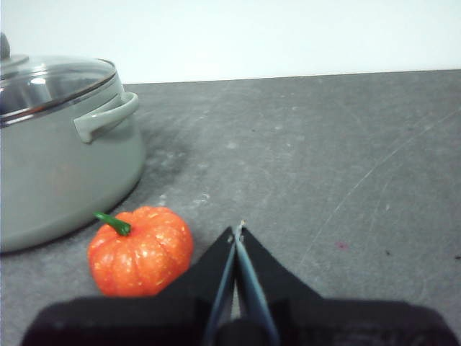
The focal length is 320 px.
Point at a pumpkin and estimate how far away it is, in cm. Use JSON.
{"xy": [140, 251], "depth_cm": 24.1}
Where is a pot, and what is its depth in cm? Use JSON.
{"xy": [73, 148], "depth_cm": 30.3}
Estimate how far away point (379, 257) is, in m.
0.27
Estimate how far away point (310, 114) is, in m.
0.55
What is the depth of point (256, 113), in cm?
58.1
